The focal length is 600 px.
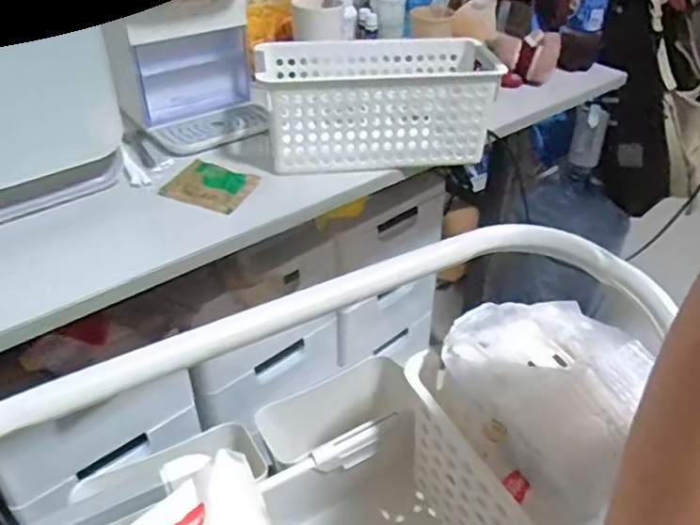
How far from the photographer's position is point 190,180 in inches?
26.75

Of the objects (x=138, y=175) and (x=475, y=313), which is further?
(x=138, y=175)

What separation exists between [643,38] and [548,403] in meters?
1.036

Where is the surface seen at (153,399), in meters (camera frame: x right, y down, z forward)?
(-0.298, 0.208, 0.910)

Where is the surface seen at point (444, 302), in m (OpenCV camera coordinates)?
(0.252, 0.107, 1.597)

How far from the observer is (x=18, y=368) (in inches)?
27.94

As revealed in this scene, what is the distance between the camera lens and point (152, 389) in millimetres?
911

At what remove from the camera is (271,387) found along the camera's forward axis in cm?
102.5

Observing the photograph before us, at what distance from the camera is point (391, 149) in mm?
693

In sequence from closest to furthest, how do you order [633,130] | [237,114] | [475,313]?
1. [475,313]
2. [237,114]
3. [633,130]

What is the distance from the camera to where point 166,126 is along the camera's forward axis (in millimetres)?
766

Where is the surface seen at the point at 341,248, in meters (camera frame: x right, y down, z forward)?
(-0.015, -0.023, 1.024)

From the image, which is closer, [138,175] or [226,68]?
[138,175]

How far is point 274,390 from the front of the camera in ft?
3.374

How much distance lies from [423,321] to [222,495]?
3.352ft

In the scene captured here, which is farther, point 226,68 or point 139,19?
point 226,68

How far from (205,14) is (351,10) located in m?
0.352

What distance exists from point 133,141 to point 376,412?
0.477 metres

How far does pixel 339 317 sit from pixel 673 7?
0.894 metres

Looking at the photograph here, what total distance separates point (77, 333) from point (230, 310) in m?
0.217

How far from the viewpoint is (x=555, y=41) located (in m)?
0.879

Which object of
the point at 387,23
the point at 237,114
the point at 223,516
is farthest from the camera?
the point at 387,23

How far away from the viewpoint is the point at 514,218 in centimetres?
141.2
